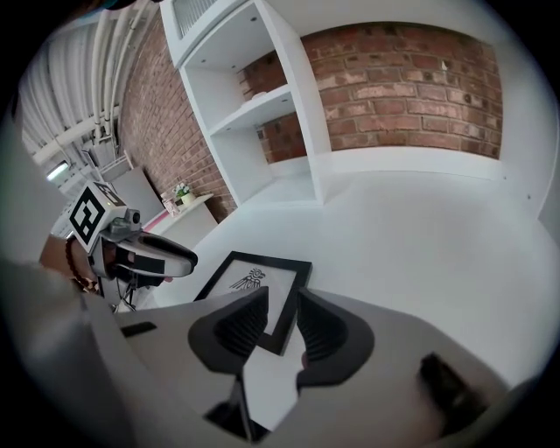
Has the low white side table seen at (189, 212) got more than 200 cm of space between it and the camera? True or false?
False.

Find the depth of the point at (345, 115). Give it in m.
0.376 m.

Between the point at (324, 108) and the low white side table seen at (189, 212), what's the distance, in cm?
97.0 cm.

